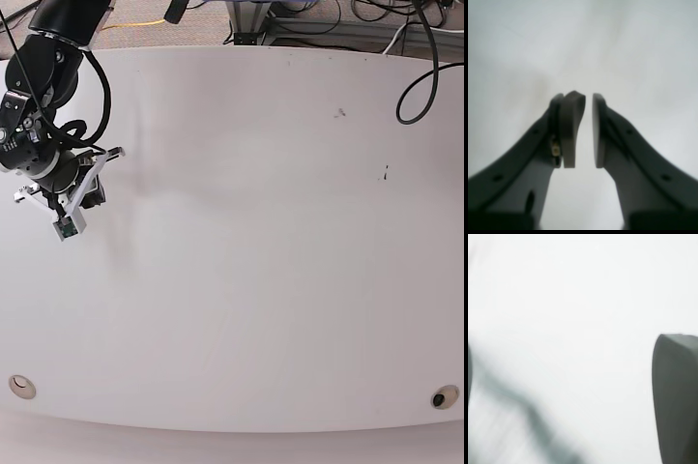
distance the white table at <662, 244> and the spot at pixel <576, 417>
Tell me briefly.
Somewhere around 4.6 inches.
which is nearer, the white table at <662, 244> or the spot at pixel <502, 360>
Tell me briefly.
The white table at <662, 244> is nearer the lens.
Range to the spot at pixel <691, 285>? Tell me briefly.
7.7 inches.
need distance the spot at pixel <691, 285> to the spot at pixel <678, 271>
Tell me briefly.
Roughly 0.4 inches.
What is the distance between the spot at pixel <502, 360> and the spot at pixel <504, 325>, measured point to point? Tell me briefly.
1.0 inches or so.
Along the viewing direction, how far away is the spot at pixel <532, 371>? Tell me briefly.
8.9 inches.
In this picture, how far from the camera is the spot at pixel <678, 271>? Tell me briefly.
Its depth is about 7.7 inches.
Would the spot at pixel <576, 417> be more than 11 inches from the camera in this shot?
No
